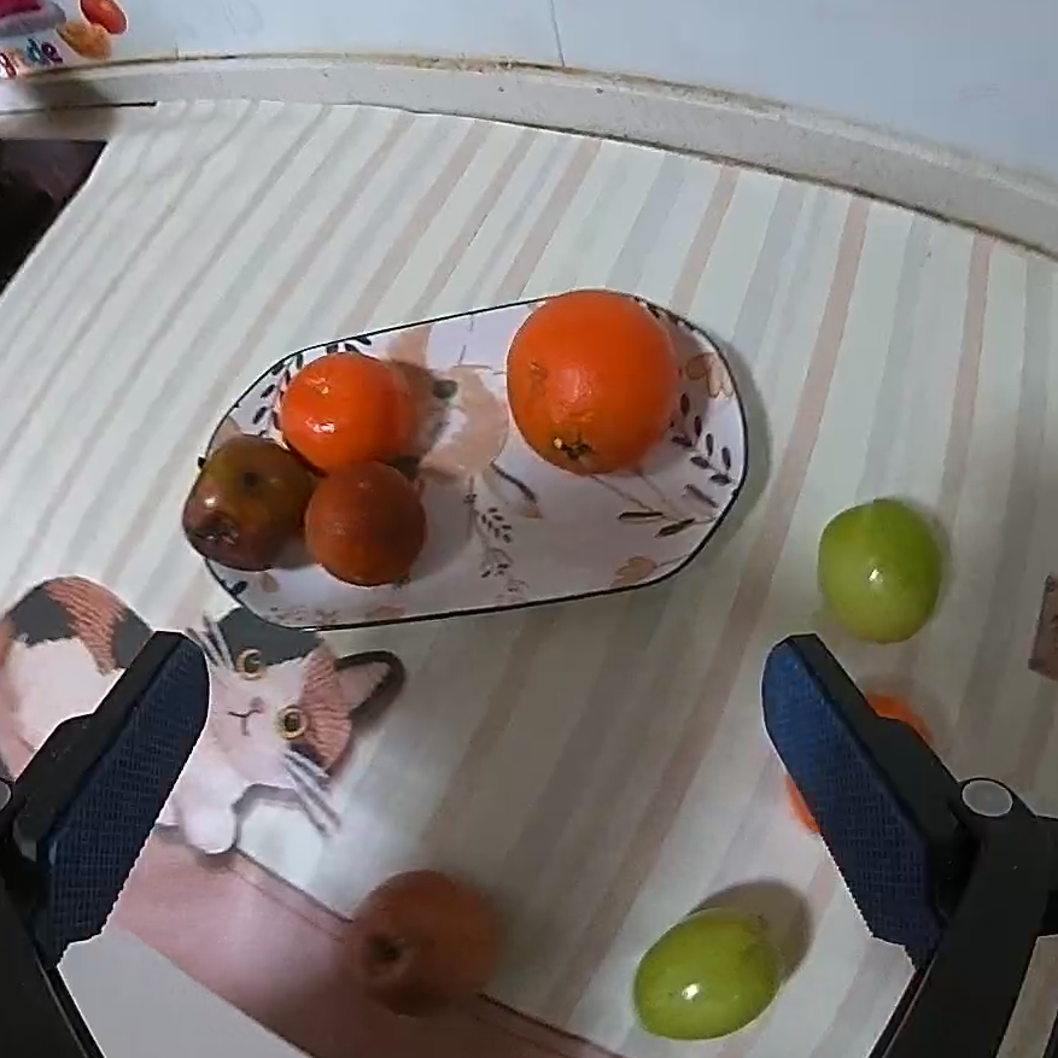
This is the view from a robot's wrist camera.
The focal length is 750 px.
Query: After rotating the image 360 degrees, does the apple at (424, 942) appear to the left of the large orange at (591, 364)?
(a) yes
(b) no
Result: a
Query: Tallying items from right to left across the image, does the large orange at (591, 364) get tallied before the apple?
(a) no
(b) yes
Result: b
